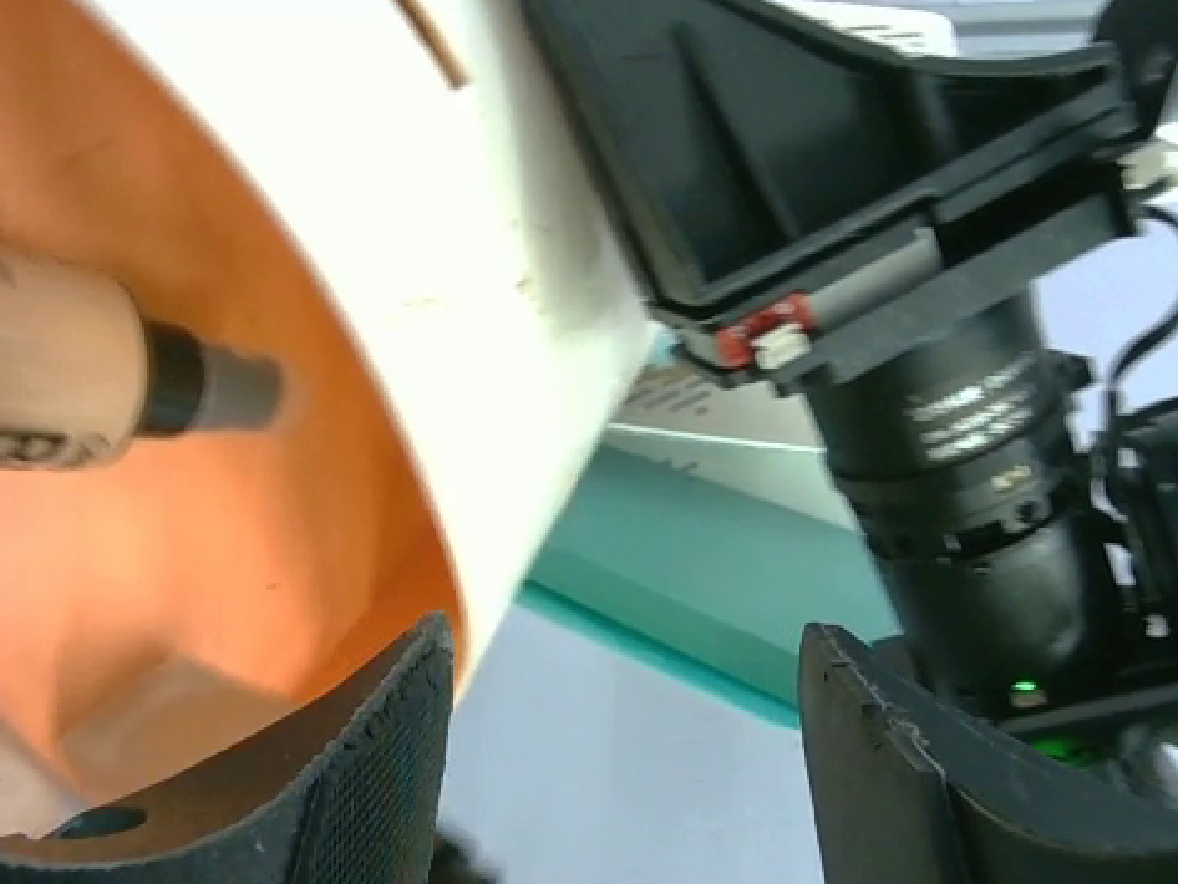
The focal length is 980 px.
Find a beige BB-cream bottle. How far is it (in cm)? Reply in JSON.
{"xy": [3, 359], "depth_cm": 14.8}
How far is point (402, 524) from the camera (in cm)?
26.7
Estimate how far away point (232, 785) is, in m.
0.083
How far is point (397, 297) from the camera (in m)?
0.168
